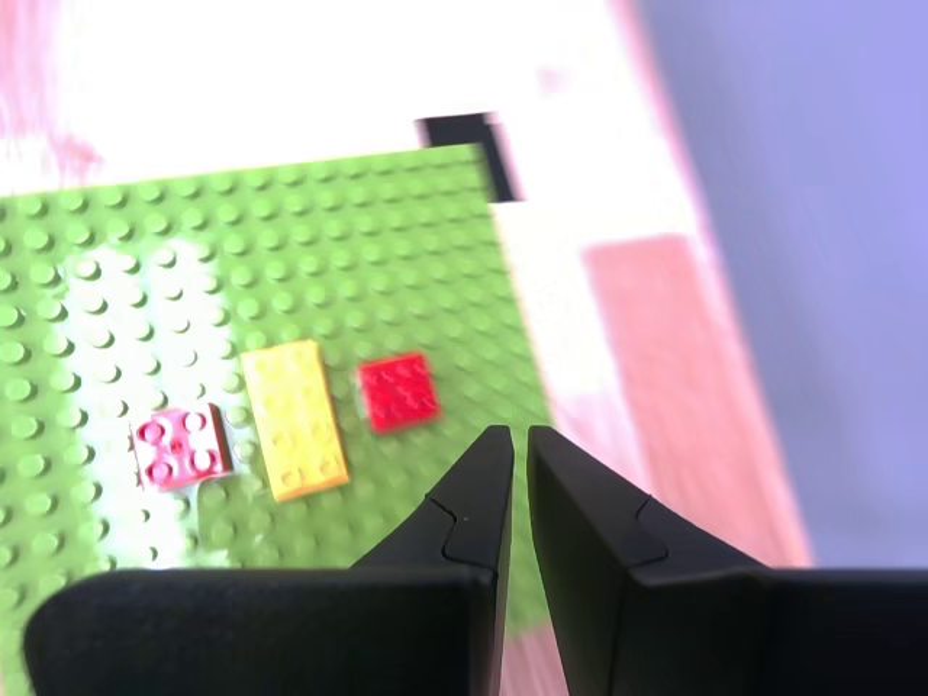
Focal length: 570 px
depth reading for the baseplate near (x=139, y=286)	26 cm
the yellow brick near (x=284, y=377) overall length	7 cm
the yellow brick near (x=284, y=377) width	3 cm
